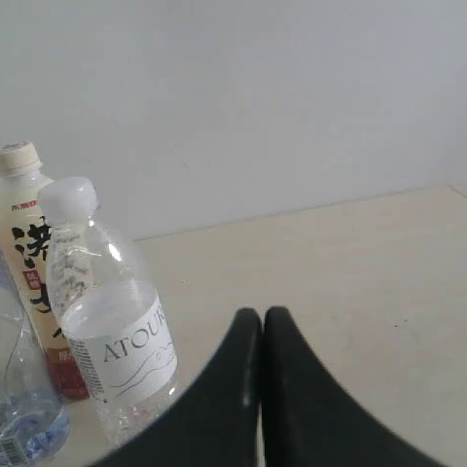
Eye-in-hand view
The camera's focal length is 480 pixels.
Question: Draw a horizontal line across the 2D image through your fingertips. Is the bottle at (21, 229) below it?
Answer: No.

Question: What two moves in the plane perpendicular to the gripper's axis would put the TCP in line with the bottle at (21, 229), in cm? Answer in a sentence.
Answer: It's 17.0 centimetres to the left and 5.8 centimetres down in the gripper's frame.

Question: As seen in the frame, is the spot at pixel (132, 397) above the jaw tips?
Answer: No.

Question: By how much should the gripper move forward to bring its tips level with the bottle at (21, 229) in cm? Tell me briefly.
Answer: Roughly 21.8 centimetres ahead of the tips.

